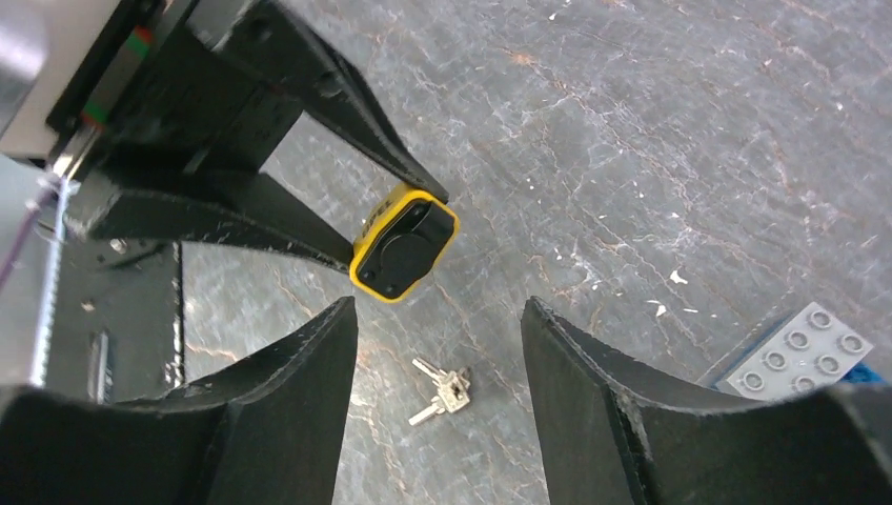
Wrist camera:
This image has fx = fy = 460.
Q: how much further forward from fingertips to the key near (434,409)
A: 2.4 centimeters
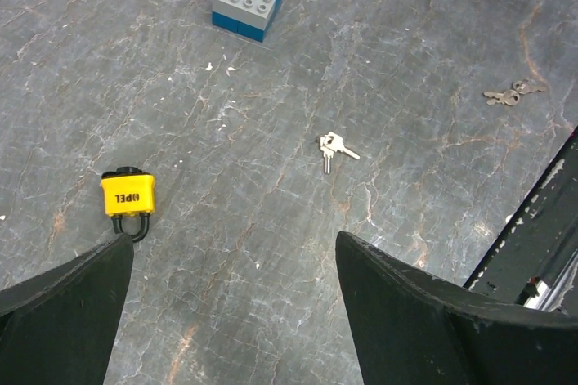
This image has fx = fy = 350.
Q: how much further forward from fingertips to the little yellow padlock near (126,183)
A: 13.9 centimeters
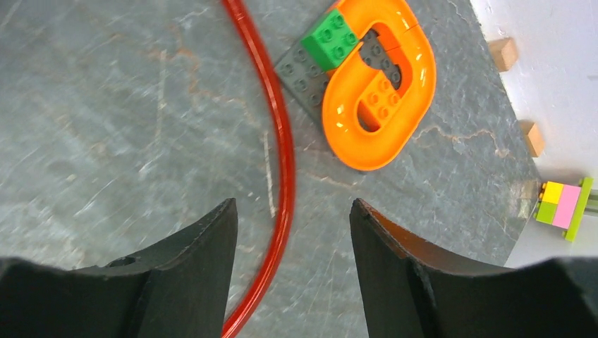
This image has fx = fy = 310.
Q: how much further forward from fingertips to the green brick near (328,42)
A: 13.6 centimeters
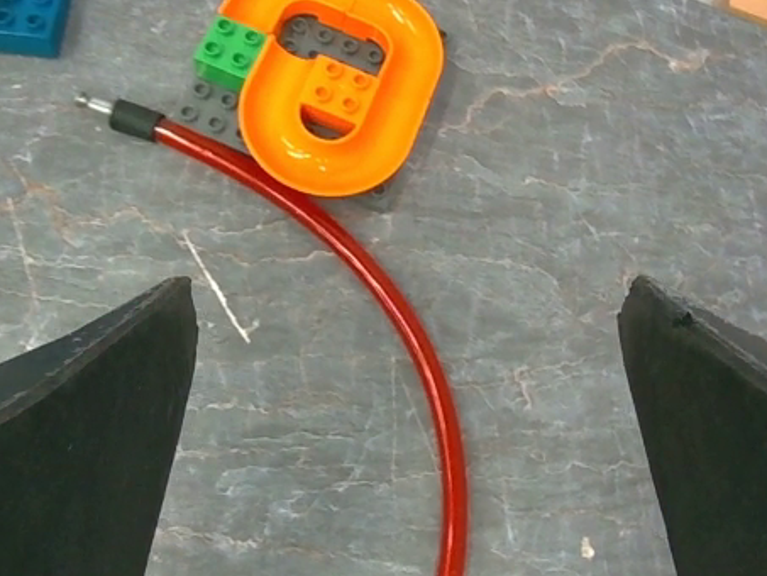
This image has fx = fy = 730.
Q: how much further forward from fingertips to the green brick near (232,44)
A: 24.0 centimeters
